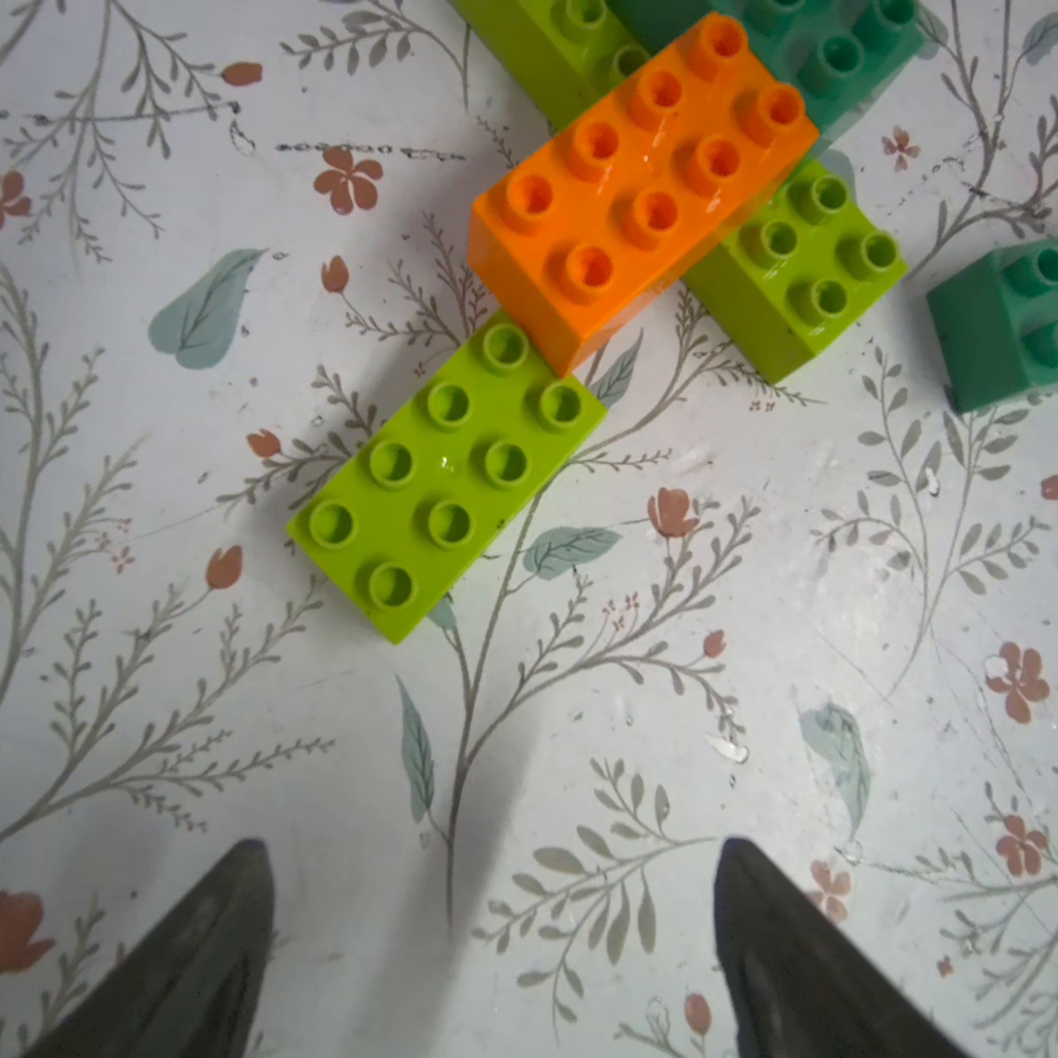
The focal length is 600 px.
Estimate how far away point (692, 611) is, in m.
0.14
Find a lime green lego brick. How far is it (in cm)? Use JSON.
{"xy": [405, 518], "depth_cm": 12.6}
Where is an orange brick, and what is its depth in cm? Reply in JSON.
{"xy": [595, 225], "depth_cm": 11.9}
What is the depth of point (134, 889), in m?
0.12
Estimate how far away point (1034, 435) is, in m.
0.15
